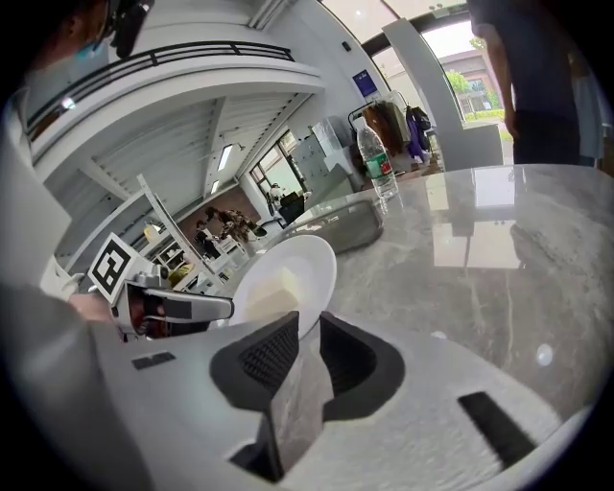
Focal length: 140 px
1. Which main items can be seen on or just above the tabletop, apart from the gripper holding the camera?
Plastic bottle, white plate, grey tray
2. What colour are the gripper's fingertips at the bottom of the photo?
The gripper's fingertips are black.
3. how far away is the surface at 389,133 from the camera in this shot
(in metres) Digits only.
1.86
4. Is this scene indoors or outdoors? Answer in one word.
Indoors
